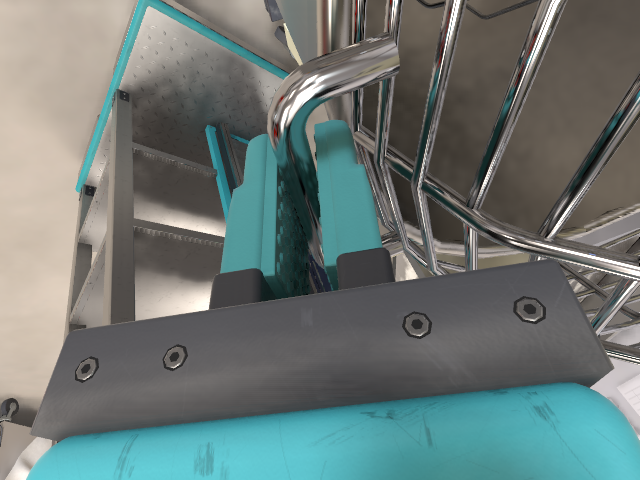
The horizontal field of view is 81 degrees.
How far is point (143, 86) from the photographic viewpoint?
1032 mm

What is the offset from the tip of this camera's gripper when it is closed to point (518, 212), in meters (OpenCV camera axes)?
(0.174, 0.000, 0.194)

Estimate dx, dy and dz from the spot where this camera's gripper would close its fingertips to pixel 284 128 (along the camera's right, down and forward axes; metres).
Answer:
(-0.005, -0.004, -0.037)

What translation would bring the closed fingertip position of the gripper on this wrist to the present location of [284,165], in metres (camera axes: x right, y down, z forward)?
(-0.006, 0.003, -0.027)

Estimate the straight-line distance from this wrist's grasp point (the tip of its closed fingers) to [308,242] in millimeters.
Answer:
25

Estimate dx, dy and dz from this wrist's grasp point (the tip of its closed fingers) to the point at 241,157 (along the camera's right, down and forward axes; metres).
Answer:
(-0.238, -0.231, 1.027)

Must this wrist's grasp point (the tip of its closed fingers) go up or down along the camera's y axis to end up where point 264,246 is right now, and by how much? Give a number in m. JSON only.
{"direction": "down", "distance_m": 0.025}

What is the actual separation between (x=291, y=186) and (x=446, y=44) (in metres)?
0.05

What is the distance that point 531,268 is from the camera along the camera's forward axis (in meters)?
0.06

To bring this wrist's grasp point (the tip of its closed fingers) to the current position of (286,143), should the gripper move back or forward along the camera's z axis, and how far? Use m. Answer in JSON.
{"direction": "back", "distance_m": 0.034}

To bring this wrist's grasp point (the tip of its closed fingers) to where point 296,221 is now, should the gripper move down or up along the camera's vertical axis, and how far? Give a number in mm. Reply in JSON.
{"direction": "down", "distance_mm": 18}

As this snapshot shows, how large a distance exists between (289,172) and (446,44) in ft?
0.16

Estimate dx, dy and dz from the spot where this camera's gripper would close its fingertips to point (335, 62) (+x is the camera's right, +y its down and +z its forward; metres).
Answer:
(0.007, -0.017, -0.043)

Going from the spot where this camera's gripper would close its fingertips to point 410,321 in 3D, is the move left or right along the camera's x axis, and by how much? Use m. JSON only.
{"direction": "right", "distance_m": 0.019}

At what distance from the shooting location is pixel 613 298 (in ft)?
0.34

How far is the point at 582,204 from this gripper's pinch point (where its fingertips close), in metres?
0.30

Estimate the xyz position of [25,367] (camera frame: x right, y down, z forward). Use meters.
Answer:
(-1.610, 0.697, 2.054)

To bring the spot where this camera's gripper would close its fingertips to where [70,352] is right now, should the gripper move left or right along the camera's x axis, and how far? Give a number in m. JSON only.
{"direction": "left", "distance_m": 0.045}

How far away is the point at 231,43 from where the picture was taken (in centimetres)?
102.6

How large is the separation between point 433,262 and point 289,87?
0.10m
